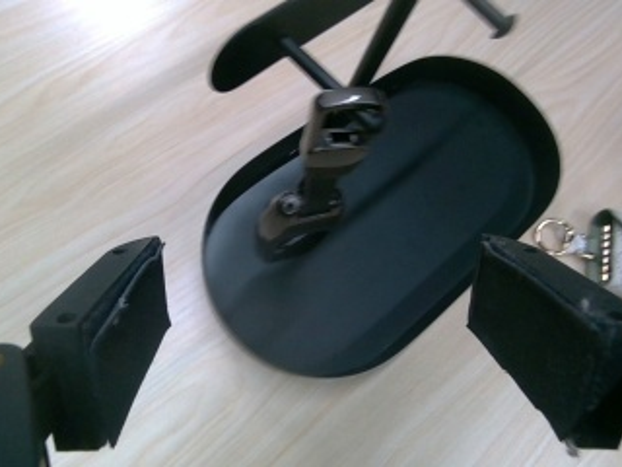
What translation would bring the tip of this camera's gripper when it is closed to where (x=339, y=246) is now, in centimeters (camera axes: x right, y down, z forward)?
(1.9, 0.1, 18.6)

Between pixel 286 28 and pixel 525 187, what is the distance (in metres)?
0.288

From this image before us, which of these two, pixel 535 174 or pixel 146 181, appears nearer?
pixel 146 181

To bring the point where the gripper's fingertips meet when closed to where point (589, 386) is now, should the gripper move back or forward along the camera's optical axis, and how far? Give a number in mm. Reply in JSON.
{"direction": "back", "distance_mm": 44}

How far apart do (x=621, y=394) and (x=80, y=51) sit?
370 mm

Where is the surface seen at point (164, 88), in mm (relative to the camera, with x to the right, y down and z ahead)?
(-113, -111, 315)

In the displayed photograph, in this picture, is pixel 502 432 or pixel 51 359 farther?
pixel 502 432

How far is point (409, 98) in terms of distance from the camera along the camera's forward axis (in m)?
0.356

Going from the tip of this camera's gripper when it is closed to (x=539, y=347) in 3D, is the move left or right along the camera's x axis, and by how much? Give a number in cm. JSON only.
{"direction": "right", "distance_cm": 4.1}

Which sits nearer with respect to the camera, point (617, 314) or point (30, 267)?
point (617, 314)

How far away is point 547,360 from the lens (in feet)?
0.257

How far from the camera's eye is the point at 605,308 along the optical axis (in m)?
0.071

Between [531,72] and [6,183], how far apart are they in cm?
44.1

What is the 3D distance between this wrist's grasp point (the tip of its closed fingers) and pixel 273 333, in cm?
16.8

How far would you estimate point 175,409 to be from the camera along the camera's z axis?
24.4cm

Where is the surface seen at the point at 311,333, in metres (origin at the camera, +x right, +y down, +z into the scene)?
(0.000, 0.065, 0.276)

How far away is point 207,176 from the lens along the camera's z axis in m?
0.299

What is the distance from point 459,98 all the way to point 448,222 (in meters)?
0.118

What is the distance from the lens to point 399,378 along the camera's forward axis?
27.9cm

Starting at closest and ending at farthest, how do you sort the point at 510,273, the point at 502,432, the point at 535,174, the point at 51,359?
1. the point at 51,359
2. the point at 510,273
3. the point at 502,432
4. the point at 535,174

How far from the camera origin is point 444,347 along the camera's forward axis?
29.3 centimetres

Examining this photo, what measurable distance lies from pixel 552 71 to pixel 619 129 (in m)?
0.078

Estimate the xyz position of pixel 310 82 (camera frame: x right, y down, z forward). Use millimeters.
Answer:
(-1, -123, 345)

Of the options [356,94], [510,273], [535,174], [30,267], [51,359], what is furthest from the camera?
[535,174]

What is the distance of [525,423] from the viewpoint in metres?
0.286

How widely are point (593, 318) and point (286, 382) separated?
21.8 cm

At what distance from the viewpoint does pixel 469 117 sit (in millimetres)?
363
